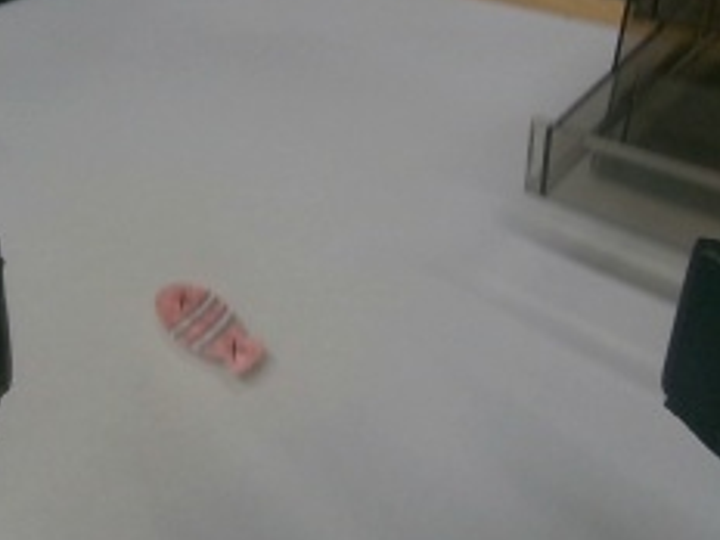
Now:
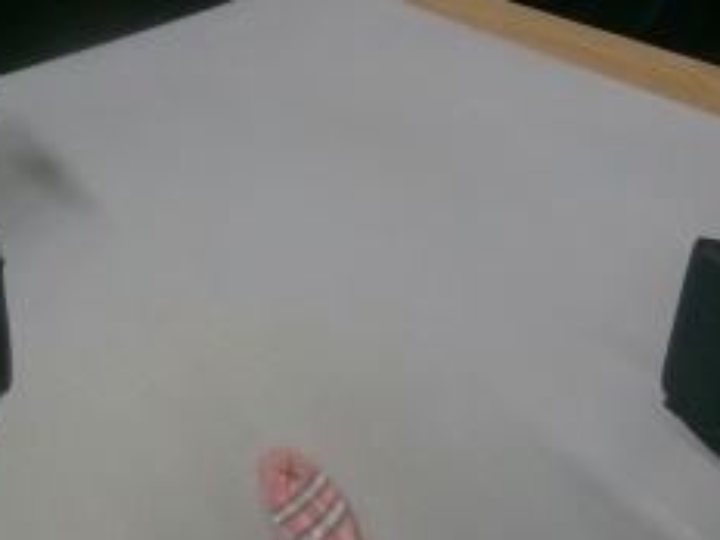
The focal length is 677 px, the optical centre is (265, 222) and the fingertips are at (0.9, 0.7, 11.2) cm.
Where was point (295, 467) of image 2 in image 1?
[188, 295]
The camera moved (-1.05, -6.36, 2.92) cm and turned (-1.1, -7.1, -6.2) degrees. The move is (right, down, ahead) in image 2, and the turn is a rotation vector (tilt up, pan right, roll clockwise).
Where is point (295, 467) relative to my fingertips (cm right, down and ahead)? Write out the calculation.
Same point in image 1: (188, 295)
Lens distortion: small
With the camera's turn undone = (188, 295) rotated by (1.1, 7.1, 6.2) degrees = (265, 277)
Shift in y = 277 − 467 = -190 px
Pixels from centre = 277 − 222 = 55 px
Depth = (focal length × move down − pixels from centre × move ahead) ÷ shift = (677 × (-6.36) − 55 × 2.92) ÷ (-190) = (-4305.72 − 160.6) ÷ (-190) = -4466.32 ÷ (-190) = 23.5 cm
Right of the camera = (x − centre x) × depth ÷ focal length = (295 − 265) × 23.5 ÷ 677 = 1.0 cm
Down from the camera = (y − centre y) × depth ÷ focal length = (467 − 222) × 23.5 ÷ 677 = 8.5 cm
From the fingertips = (right, down, depth) − fingertips = (1.0, 8.5, 23.5) − (0.9, 0.7, 11.2) = (0.1, 7.8, 12.3) cm
If I closed now, would that point be between the fingertips? no
